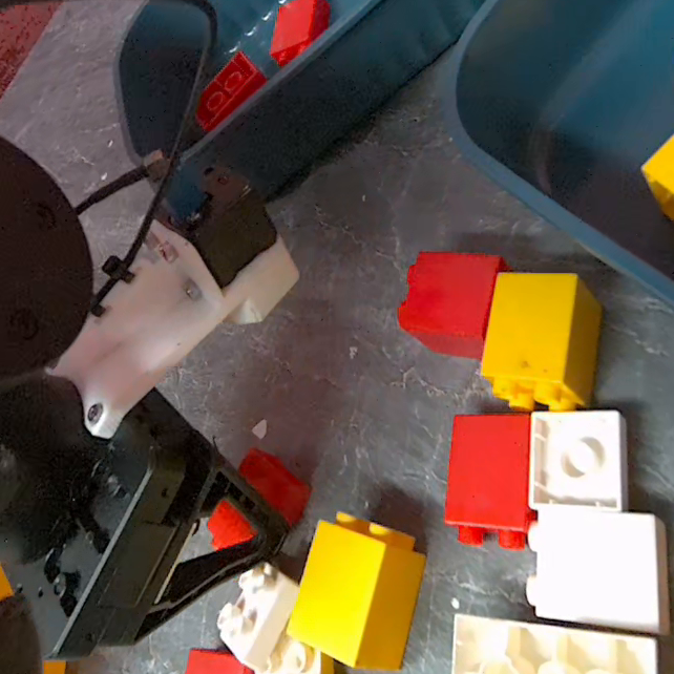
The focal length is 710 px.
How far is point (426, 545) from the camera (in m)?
0.276
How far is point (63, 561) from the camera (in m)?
0.221
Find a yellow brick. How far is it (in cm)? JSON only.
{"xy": [359, 583], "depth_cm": 25.0}
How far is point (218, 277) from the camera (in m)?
0.246
